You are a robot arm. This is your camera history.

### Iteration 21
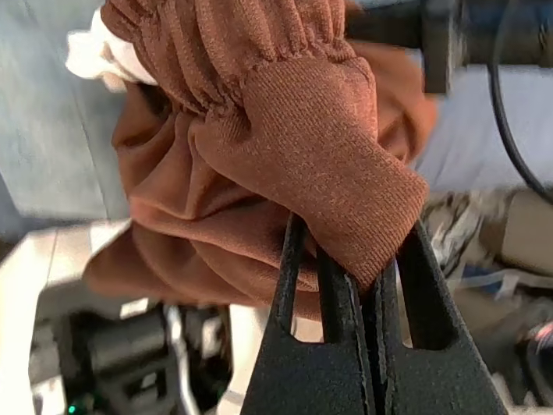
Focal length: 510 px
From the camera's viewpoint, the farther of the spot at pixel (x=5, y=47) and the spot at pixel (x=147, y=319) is the spot at pixel (x=147, y=319).
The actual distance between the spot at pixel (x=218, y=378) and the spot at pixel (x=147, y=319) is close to 19.2 centimetres.
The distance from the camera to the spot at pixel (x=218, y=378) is 93.9 centimetres.
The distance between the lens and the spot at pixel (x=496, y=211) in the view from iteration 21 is 150.7 centimetres.
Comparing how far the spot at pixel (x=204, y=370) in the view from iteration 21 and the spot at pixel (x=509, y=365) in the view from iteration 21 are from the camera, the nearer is the spot at pixel (x=509, y=365) in the view from iteration 21.

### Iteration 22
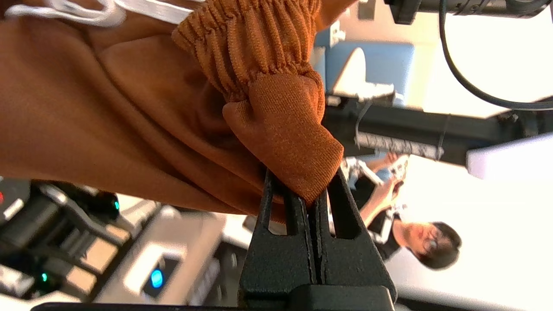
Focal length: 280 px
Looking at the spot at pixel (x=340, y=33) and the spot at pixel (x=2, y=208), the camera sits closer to the spot at pixel (x=2, y=208).
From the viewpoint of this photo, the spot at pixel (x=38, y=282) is 69.6 centimetres away.
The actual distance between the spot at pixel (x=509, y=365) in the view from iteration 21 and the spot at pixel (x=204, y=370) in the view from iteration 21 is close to 55.7 centimetres.

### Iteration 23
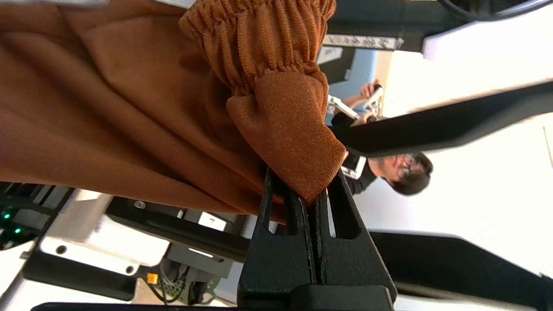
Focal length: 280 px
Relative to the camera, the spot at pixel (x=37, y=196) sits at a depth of 72.0 centimetres.

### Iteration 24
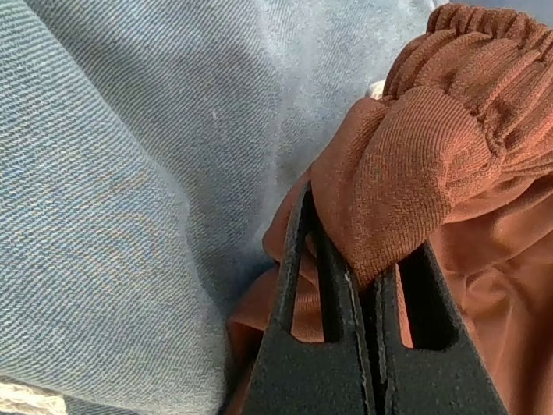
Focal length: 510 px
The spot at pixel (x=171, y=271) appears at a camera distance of 17.8 centimetres.
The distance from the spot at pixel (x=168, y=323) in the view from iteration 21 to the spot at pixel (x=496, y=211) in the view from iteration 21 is 108.2 centimetres.

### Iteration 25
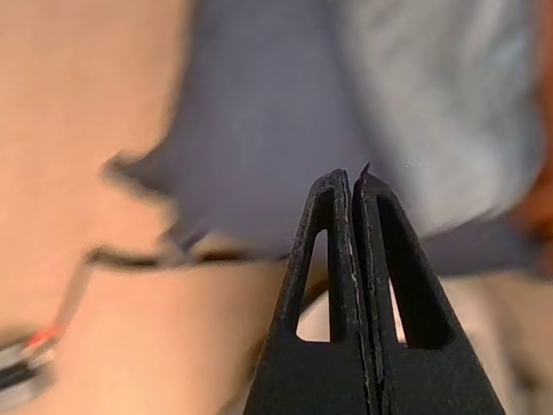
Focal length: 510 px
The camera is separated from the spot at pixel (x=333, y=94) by 46.0 centimetres.
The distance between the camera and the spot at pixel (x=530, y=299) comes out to 116.1 centimetres.
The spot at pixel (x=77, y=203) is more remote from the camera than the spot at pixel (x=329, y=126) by 66.0 centimetres.

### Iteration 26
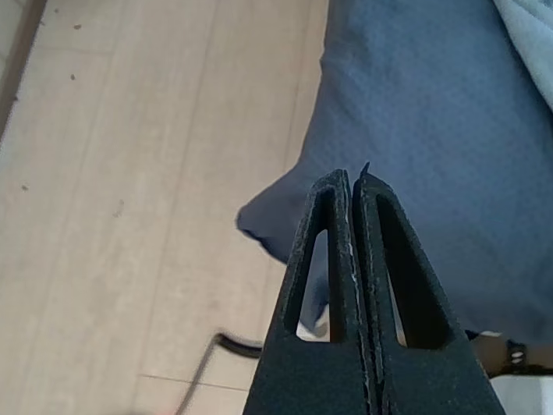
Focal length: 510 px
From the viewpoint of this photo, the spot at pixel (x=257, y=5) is 126.5 centimetres away.
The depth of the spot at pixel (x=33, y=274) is 113.3 centimetres.
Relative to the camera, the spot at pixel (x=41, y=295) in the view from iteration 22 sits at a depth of 68.9 centimetres.
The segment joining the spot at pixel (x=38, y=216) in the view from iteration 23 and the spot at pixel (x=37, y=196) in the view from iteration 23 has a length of 6.5 centimetres.
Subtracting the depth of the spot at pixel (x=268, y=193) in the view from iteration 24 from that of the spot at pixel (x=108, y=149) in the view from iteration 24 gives -7.2 centimetres.
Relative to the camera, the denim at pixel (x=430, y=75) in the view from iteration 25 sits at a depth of 43.7 centimetres.
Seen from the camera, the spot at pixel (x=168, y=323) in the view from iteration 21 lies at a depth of 87.2 centimetres.
